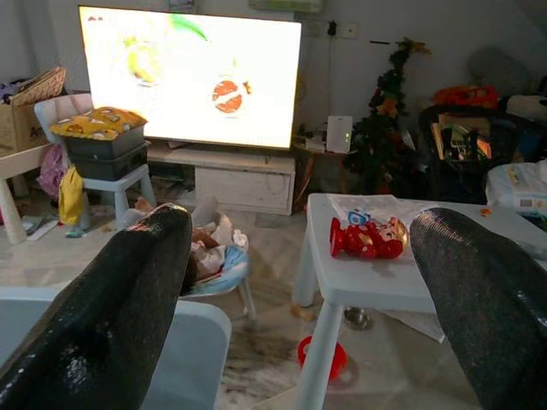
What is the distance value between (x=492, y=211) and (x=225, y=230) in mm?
921

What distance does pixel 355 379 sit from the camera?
3.475 ft

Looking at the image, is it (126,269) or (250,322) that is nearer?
(126,269)

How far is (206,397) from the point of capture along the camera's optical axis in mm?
454

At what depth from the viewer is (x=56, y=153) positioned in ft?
5.30

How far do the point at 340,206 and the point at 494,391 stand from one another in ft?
3.44

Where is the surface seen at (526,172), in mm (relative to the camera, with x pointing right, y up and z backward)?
(984, 106, -1370)

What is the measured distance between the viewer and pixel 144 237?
7.5 cm

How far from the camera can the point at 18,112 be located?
1.49 meters

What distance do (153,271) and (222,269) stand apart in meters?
1.06

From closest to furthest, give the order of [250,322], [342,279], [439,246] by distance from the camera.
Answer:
[439,246], [342,279], [250,322]

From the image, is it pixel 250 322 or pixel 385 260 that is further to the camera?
pixel 250 322

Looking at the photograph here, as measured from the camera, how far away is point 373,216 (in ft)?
3.12

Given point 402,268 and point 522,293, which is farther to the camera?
point 402,268

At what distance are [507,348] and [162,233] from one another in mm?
72

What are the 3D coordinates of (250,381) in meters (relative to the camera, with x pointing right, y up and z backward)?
(-0.070, -0.536, -1.032)

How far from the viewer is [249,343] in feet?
3.78

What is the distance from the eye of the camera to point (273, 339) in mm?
1174

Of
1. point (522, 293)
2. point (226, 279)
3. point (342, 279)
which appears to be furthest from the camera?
point (226, 279)

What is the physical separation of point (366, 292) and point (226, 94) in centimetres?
145.0

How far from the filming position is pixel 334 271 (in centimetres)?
80.6

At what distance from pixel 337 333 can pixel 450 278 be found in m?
0.81

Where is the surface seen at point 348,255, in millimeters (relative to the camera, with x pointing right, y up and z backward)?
(182, -137, -860)
